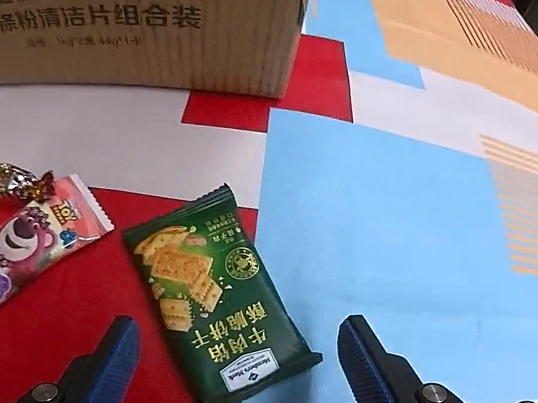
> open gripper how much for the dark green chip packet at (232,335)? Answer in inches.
1.8 in
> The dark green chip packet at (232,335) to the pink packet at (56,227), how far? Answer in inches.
3.5 in
